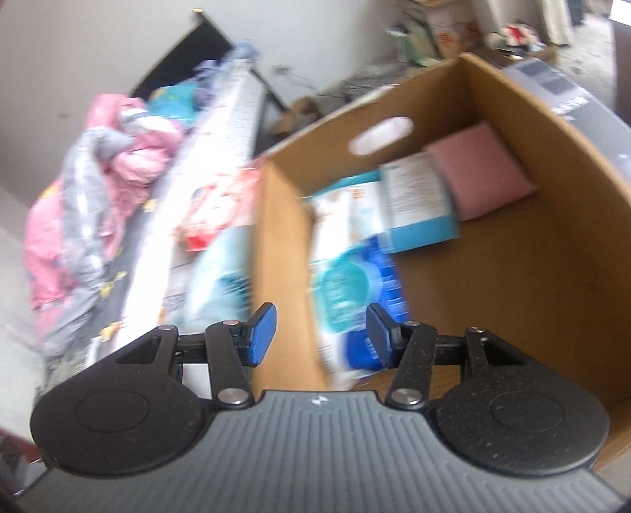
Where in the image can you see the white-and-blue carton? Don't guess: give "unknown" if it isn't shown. column 418, row 201
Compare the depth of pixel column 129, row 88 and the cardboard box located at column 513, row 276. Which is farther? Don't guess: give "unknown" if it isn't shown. Pixel column 129, row 88.
